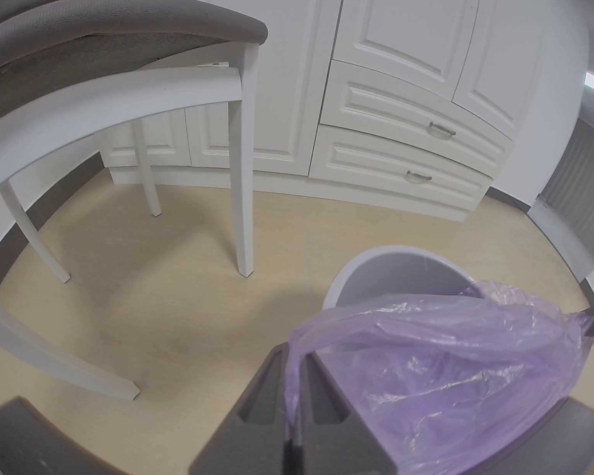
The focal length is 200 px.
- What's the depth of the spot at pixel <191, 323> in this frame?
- 33.2 cm.
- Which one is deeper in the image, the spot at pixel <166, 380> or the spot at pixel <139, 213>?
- The spot at pixel <139, 213>.
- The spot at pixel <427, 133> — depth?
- 53.5 cm.
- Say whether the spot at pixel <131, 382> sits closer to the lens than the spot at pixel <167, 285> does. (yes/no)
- Yes.
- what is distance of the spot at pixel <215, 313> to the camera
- 35.8 cm.
